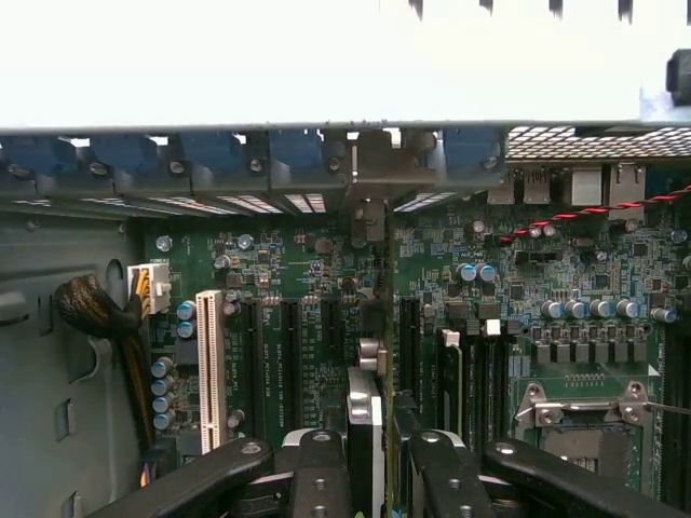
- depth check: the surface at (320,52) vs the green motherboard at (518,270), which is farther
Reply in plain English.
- Depth comparison of the surface at (320,52) and the green motherboard at (518,270): the farther is the green motherboard at (518,270).
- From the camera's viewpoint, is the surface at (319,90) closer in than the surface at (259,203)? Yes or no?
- Yes
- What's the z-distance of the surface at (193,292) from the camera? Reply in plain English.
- The surface at (193,292) is at a depth of 0.220 m.
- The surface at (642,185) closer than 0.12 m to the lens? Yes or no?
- No
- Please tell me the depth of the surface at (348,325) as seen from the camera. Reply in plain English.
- The surface at (348,325) is at a depth of 0.223 m.
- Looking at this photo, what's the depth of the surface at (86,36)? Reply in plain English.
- The distance from the camera to the surface at (86,36) comes out to 0.068 m.
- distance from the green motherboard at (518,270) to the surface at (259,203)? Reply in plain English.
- The Euclidean distance from the green motherboard at (518,270) to the surface at (259,203) measures 0.144 m.
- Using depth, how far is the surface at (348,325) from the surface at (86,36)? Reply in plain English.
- As the crow flies, the surface at (348,325) to the surface at (86,36) is 0.175 m.
